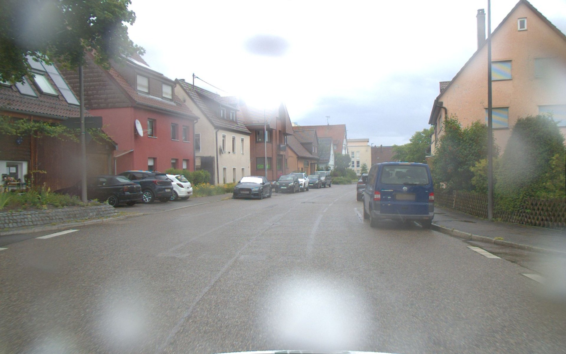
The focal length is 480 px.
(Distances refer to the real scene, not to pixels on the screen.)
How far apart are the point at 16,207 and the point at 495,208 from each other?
14.4 m

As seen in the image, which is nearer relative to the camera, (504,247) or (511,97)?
(504,247)

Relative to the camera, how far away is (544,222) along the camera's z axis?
1292 centimetres

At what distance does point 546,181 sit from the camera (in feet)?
43.9

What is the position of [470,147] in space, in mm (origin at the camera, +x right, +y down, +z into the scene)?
(7384, -1002, 19175)

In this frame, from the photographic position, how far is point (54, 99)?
2306 centimetres

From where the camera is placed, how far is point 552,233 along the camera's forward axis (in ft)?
39.0

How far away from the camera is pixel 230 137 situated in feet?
142

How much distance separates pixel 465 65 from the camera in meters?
27.4

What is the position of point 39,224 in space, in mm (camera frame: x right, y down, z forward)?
(-6425, 1237, 12331)

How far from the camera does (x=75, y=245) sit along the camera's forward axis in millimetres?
10207

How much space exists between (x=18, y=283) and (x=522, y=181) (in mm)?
12807

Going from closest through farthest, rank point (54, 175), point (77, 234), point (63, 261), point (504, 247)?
point (63, 261) < point (504, 247) < point (77, 234) < point (54, 175)

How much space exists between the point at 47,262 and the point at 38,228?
4.31 m

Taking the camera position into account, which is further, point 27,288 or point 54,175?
point 54,175

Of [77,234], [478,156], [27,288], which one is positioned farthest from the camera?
[478,156]

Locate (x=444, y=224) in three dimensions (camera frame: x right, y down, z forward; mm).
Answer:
(4802, 1467, 14524)

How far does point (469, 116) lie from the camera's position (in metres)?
27.7

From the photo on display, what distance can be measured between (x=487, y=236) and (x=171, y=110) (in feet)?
82.4

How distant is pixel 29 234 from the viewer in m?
11.6

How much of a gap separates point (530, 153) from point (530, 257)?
17.4 ft

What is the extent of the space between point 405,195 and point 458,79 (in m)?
16.5

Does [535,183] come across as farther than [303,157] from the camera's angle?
No
